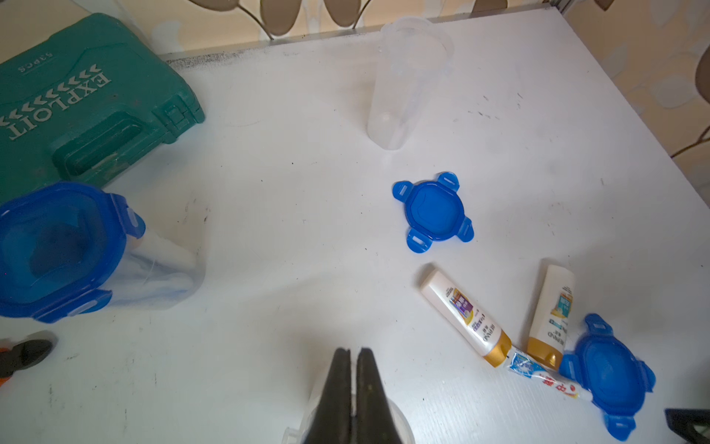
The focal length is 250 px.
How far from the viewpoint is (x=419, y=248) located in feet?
1.105

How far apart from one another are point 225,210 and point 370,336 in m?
0.240

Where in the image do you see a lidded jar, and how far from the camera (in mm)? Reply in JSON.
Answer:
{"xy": [66, 245], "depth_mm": 162}

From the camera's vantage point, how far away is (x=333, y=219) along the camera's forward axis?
0.340 m

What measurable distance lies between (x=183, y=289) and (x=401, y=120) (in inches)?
12.60

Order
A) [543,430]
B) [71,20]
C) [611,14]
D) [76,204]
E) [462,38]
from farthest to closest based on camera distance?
[611,14] → [462,38] → [71,20] → [543,430] → [76,204]

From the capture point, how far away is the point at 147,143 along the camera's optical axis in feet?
1.038

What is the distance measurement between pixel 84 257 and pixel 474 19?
0.690 m

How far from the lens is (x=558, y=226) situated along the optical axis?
1.225 feet

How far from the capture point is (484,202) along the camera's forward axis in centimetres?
37.3

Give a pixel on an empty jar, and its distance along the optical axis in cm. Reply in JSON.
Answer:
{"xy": [407, 85], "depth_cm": 27.8}

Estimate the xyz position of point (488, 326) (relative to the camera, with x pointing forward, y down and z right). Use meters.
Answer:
(0.293, 0.116, 0.159)

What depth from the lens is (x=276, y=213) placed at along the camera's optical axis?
0.334 meters

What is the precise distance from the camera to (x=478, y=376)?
297 millimetres

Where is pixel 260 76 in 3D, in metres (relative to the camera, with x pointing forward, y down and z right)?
(0.406, -0.224, -0.154)

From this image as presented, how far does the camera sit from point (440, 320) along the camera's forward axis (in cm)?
31.3

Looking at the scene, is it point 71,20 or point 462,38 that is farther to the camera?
point 462,38

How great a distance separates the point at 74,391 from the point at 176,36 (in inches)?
18.02

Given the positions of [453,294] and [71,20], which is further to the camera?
[71,20]
